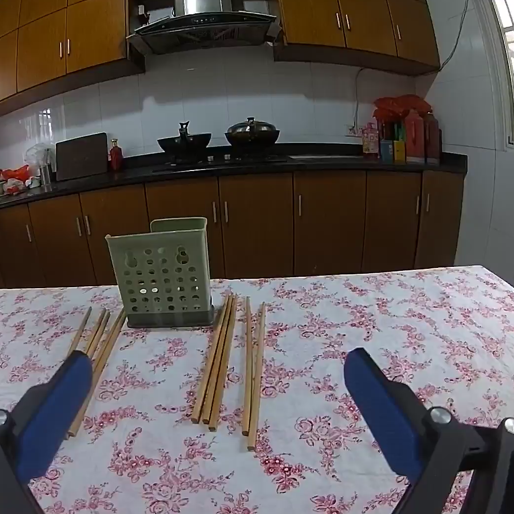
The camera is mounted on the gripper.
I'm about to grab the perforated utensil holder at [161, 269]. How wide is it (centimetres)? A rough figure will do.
13 centimetres.
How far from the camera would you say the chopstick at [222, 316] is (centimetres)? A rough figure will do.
44 centimetres.
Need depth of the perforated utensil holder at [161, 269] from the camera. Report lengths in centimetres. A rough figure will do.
39 centimetres.
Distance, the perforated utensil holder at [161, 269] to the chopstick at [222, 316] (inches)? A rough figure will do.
4 inches.
